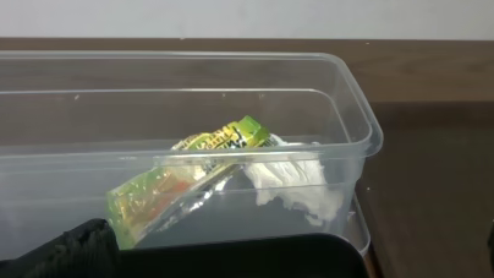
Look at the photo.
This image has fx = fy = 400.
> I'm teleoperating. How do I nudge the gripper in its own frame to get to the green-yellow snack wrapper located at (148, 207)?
Left: 9.4 centimetres, then down: 9.3 centimetres, then forward: 11.7 centimetres
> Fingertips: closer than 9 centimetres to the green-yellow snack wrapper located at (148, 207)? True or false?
False
